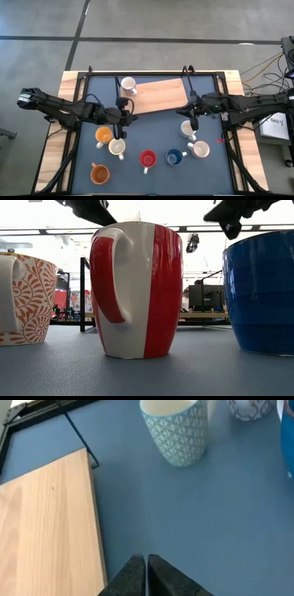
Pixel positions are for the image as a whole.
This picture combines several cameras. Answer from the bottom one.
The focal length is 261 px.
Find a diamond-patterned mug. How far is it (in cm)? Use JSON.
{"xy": [177, 416], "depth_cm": 30.6}
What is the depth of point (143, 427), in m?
0.468
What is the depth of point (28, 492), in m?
0.430
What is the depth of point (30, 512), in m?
0.405
